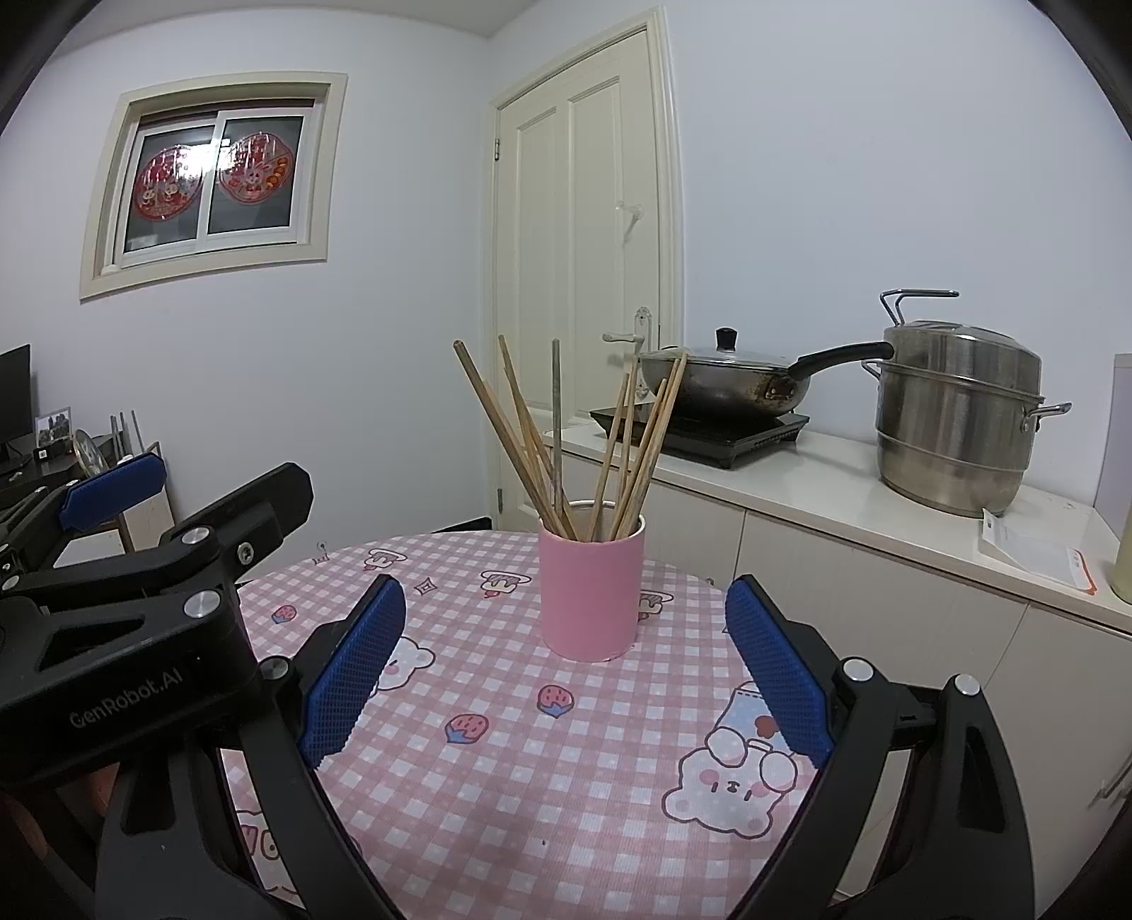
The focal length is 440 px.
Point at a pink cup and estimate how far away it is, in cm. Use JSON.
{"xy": [591, 582], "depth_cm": 25.0}
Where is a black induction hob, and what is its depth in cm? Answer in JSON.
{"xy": [717, 442], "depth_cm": 49.2}
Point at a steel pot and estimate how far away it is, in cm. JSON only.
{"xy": [725, 381], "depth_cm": 52.1}
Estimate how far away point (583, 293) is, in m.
1.088
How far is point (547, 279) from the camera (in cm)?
118.2
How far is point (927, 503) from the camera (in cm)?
36.1
